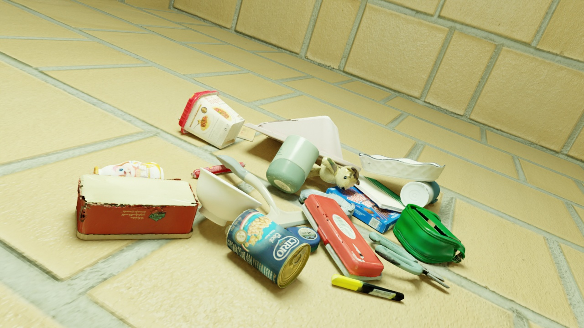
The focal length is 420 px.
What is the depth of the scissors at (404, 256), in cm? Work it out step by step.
Edge pixels: (374, 243), (449, 287)
Actual span parallel to the image plane: about 15.6 cm
Span in pixels = sqrt((449 - 374)^2 + (287 - 243)^2) = 87 px
Distance from the camera = focal length * actual span / span in pixels = 420 * 15.6 / 87 = 75.3 cm
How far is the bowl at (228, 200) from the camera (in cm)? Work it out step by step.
Edge pixels: (200, 168), (261, 205)
Actual span parallel to the image plane: about 11.7 cm
Span in pixels = sqrt((261 - 200)^2 + (205 - 168)^2) = 71 px
Distance from the camera = focal length * actual span / span in pixels = 420 * 11.7 / 71 = 69.2 cm
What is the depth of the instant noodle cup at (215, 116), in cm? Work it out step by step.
Edge pixels: (185, 105), (240, 130)
Actual span parallel to the image plane: about 15.0 cm
Span in pixels = sqrt((240 - 185)^2 + (130 - 105)^2) = 60 px
Distance from the camera = focal length * actual span / span in pixels = 420 * 15.0 / 60 = 105.0 cm
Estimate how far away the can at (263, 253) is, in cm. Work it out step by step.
Edge pixels: (234, 220), (300, 271)
Actual span parallel to the image plane: about 12.8 cm
Span in pixels = sqrt((300 - 234)^2 + (271 - 220)^2) = 83 px
Distance from the camera = focal length * actual span / span in pixels = 420 * 12.8 / 83 = 64.8 cm
